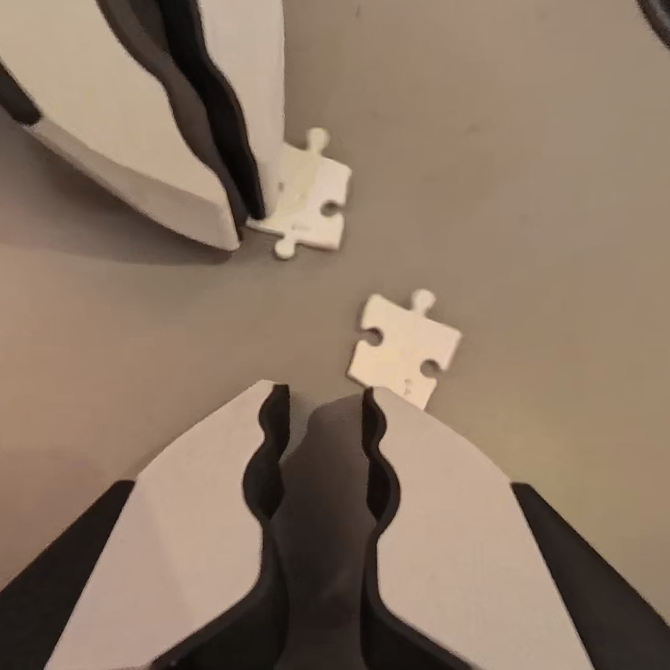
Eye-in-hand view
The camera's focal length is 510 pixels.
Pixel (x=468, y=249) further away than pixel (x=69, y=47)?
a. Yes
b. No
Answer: a
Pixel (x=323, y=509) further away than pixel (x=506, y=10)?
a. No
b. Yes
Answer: a
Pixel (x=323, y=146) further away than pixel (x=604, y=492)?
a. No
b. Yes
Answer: b
